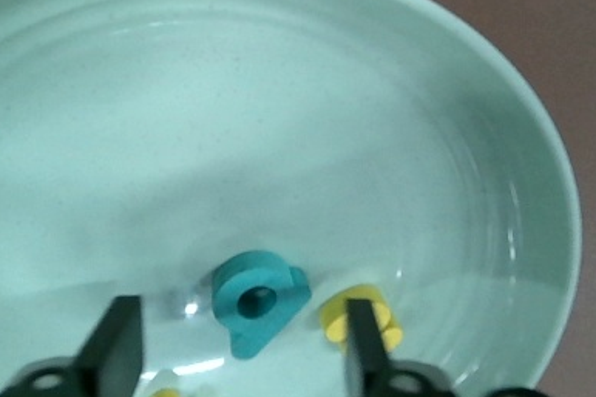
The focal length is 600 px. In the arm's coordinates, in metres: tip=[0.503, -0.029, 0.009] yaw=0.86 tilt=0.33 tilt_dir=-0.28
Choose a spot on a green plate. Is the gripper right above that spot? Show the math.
Green plate: at (175, 95)
Spot straight below the gripper: (245, 317)
Offset right in the picture ~ -0.014 m
Offset up in the picture ~ 0.067 m
Picture right, in the arm's axes = (cos(yaw), sin(yaw)) = (cos(0.86), sin(0.86)) = (0.652, 0.758)
Picture up, in the arm's axes = (-sin(yaw), cos(yaw)) = (-0.758, 0.652)
Move = offset right * picture right + offset up * picture up = -0.014 * (0.652, 0.758) + 0.067 * (-0.758, 0.652) = (-0.060, 0.033) m
Goal = tip + move = (0.503, -0.029) + (-0.060, 0.033) = (0.443, 0.004) m
Distance to move = sqrt((-0.060)**2 + 0.033**2) = 0.068 m
Lined up (within 0.02 m)? 0.068 >= 0.02, so no
